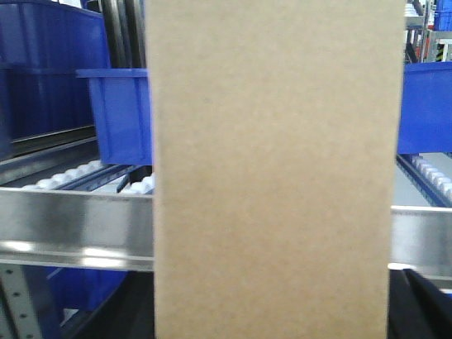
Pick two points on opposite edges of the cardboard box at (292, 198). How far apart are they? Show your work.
Physical size ≈ 4.6 cm
Endpoints: (154, 198), (391, 198)
Size in pixels = 391 - 154 = 237 px
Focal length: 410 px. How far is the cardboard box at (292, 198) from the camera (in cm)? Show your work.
Depth = focal length * physical size / size in pixels = 410 * 4.6 / 237 = 8.0 cm
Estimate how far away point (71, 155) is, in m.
0.811
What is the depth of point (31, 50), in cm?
95.3
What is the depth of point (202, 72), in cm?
7.3
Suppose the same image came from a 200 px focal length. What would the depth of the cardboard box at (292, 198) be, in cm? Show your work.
Depth = focal length * physical size / size in pixels = 200 * 4.6 / 237 = 3.9 cm
